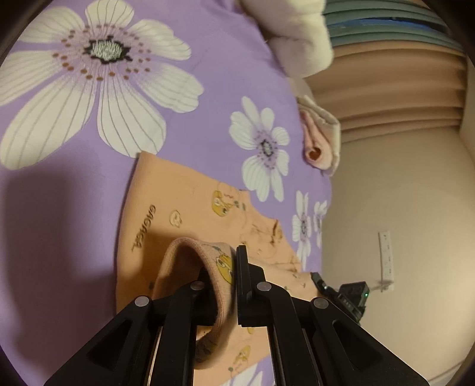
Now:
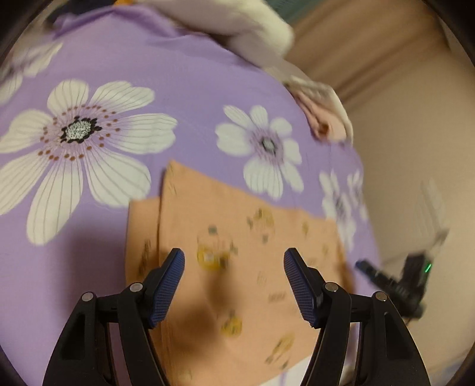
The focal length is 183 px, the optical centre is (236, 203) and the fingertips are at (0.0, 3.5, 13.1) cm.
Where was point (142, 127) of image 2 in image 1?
[171, 80]
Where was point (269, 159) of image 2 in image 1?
[264, 161]
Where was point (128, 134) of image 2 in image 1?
[156, 80]
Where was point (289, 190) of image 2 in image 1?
[272, 196]
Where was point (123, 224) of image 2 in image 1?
[126, 176]
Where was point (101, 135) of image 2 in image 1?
[129, 67]
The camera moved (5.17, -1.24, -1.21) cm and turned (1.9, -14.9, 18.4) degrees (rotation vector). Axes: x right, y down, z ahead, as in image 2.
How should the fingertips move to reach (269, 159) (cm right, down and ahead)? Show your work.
In image 1: (264, 161)
Lens distortion: small
With the camera's turn undone = (264, 161) rotated by (-1.9, 14.9, -18.4) degrees = (299, 150)
Disparity in x = 299 − 269 = 30 px
Pixels from centre = 299 − 236 = 63 px
Depth = (focal length × move right − pixels from centre × move ahead) / disparity = (183 × 5.17 − 63 × (-1.21)) / 30 = (946.11 − (-76.23)) / 30 = 1022.34 / 30 = 34.1 cm
Right of the camera ≈ 6.2 cm
Down from the camera ≈ -8.5 cm
Offset = (right, down, depth) − fingertips = (6.2, -8.5, 34.1) − (0.0, 3.5, 13.1) = (6.2, -12.0, 21.0) cm
Between the fingers? no
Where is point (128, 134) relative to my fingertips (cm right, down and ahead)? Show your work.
In image 1: (156, 80)
Lens distortion: large, but it has little effect on this depth
With the camera's turn undone = (156, 80) rotated by (-1.9, 14.9, -18.4) degrees = (179, 120)
Disparity in x = 179 − 128 = 51 px
Pixels from centre = 179 − 236 = -57 px
Depth = (focal length × move right − pixels from centre × move ahead) / disparity = (183 × 5.17 − (-57) × (-1.21)) / 51 = (946.11 − 68.97) / 51 = 877.14 / 51 = 17.2 cm
Right of the camera ≈ -12.5 cm
Down from the camera ≈ -7.9 cm
Offset = (right, down, depth) − fingertips = (-12.5, -7.9, 17.2) − (0.0, 3.5, 13.1) = (-12.5, -11.4, 4.1) cm
Between the fingers? no
